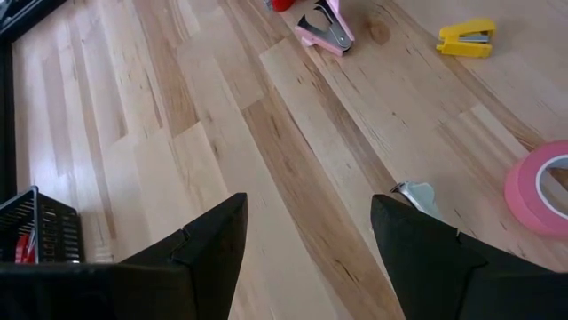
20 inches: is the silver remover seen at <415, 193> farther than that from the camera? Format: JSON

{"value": false}

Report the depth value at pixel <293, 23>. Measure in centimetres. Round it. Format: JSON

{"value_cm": 31}

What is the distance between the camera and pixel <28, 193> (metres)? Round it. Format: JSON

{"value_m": 0.28}

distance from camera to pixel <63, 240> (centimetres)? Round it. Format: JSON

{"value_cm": 29}

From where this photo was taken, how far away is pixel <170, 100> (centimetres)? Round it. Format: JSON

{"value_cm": 33}

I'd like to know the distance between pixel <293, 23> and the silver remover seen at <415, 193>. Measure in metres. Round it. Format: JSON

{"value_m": 0.22}

